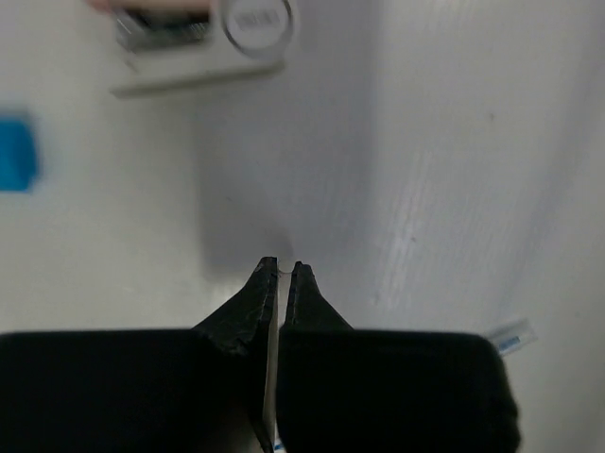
Depth-wise, pixel 547,245 or pixel 247,325: which comes first?
1) pixel 247,325 2) pixel 547,245
1)
Does pixel 360,197 appear closer to the camera than pixel 170,86 in this picture?
1) Yes 2) No
2)
Roughly how far is pixel 68,103 from pixel 247,325 in the actual scene?
1) 4.6 inches 2) 2.1 inches
1)
How much distance lies between pixel 360,197 and pixel 547,245, point to point?
1) 3.8 inches 2) 2.1 inches 3) 1.1 inches
1)
